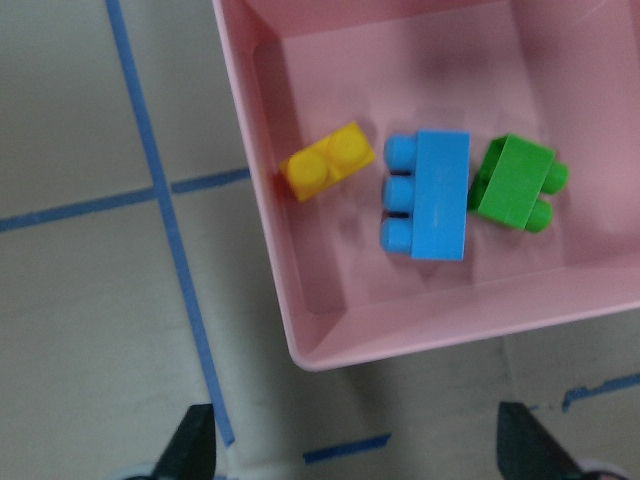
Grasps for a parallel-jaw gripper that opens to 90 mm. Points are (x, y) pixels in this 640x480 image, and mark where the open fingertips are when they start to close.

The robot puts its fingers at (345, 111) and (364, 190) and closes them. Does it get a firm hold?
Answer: Yes

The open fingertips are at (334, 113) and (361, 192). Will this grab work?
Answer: Yes

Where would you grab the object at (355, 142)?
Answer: [[323, 106], [365, 202]]

